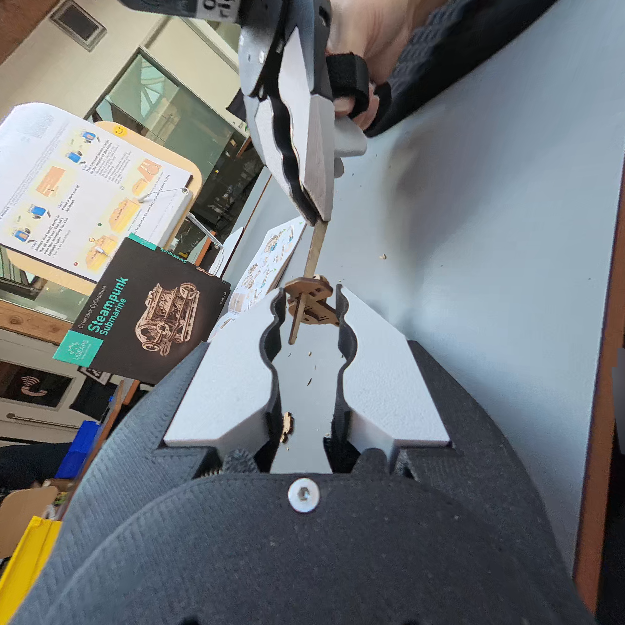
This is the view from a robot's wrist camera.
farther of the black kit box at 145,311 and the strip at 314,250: the black kit box
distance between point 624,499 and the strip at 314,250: 14.7 cm
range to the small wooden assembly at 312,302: 14.3 cm
